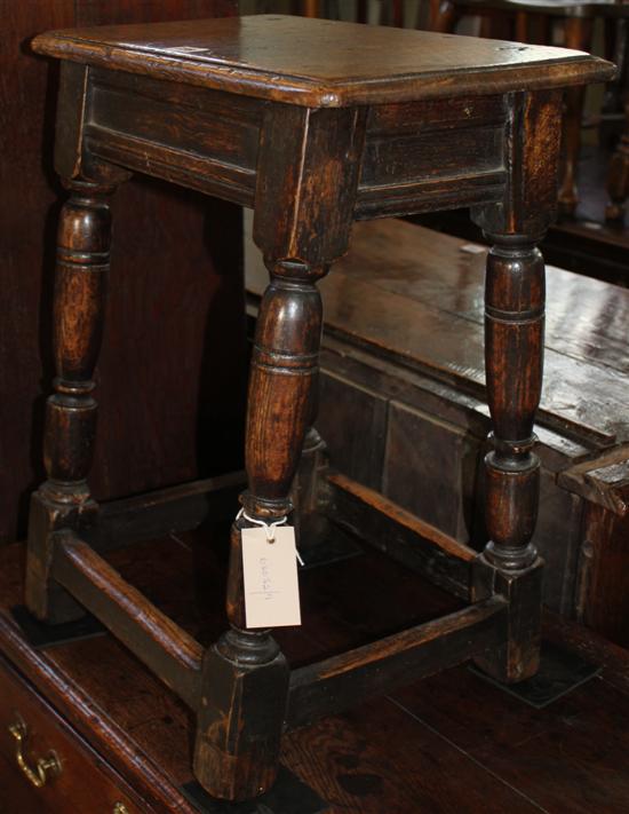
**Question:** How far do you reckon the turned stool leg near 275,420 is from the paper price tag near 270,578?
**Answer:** 0.1 m.

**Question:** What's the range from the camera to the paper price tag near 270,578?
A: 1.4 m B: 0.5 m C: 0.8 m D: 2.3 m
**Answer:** A

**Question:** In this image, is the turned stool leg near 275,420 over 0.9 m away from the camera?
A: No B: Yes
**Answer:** B

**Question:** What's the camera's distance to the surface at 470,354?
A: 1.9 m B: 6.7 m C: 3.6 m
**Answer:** A

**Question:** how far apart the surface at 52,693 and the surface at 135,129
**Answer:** 0.5 m.

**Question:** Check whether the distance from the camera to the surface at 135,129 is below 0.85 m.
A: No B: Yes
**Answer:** A

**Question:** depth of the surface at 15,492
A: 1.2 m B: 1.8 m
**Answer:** B

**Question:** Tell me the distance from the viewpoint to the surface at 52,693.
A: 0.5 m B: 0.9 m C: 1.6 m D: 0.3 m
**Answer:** C

